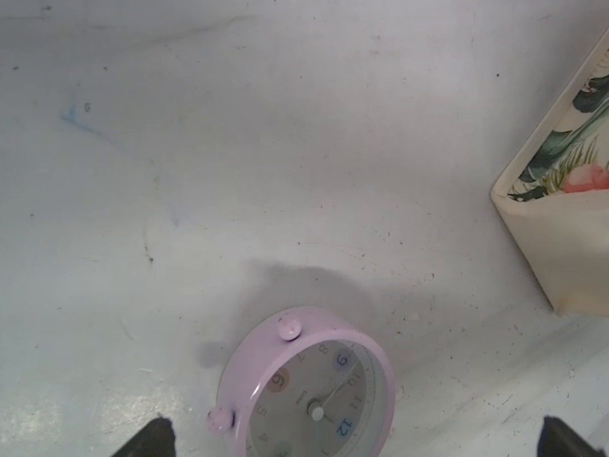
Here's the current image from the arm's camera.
The alarm clock lies roughly 100 millimeters from the fingertips.
